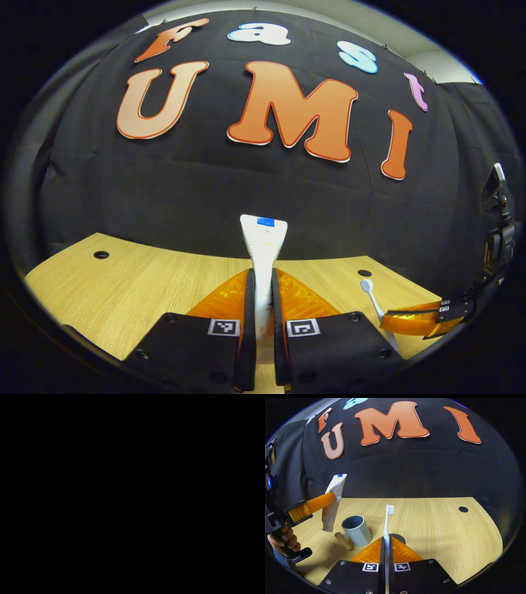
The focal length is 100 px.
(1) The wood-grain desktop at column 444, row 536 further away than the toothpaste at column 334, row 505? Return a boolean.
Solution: True
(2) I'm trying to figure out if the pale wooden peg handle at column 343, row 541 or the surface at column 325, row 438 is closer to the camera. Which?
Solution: The pale wooden peg handle at column 343, row 541
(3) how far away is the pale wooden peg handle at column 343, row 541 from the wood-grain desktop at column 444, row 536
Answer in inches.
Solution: 11.8in
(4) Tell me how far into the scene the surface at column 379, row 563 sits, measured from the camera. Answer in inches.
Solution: 2.7in
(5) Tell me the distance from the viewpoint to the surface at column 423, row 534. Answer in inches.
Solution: 10.4in
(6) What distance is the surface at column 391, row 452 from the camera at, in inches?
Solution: 16.1in
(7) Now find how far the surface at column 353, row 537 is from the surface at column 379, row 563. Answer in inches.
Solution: 7.2in
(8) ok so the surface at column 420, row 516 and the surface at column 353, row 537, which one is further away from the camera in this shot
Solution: The surface at column 420, row 516
